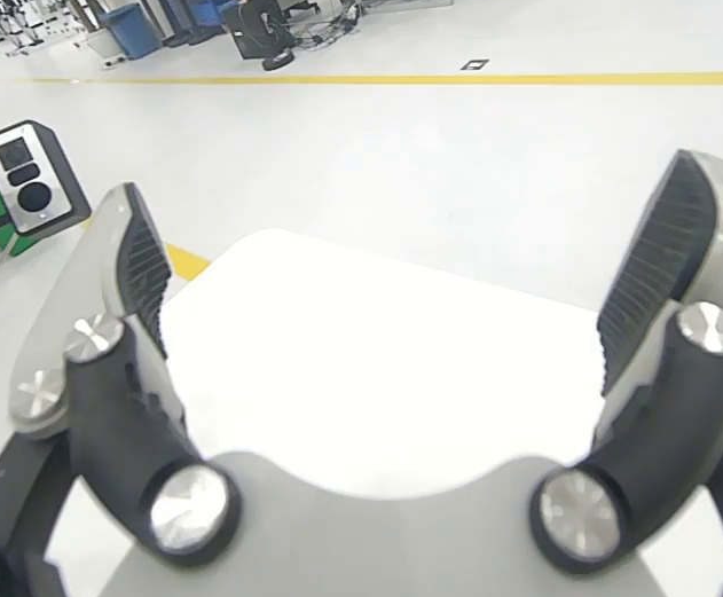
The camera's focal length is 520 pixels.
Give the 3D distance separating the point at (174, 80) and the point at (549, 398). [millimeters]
4364 mm.

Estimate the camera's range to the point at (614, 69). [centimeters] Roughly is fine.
199 cm.

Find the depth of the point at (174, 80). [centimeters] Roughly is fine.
398 cm.

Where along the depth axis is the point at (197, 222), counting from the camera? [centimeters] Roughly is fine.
225 cm.

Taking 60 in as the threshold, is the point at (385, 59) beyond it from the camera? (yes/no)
Yes.

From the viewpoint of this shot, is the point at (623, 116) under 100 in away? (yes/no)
Yes.

